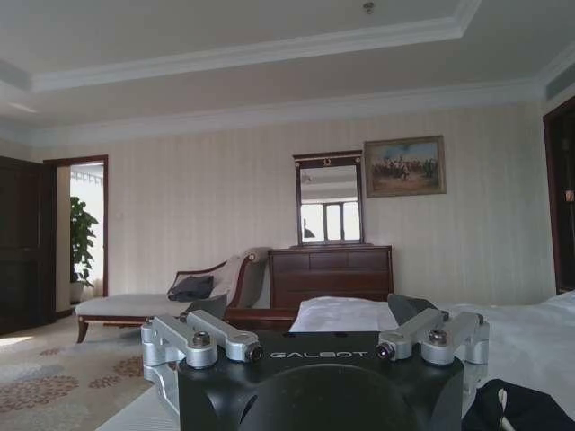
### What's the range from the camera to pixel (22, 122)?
4.26 m.

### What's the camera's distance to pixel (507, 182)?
3.53 m.

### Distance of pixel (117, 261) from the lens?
4.25 m.

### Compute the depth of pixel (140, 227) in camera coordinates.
4.23 m.

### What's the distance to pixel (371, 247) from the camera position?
3.28 m.

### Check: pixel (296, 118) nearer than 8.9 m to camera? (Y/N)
Y.

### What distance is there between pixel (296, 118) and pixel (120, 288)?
2.88 m.

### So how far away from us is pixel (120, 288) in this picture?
4.22 m.

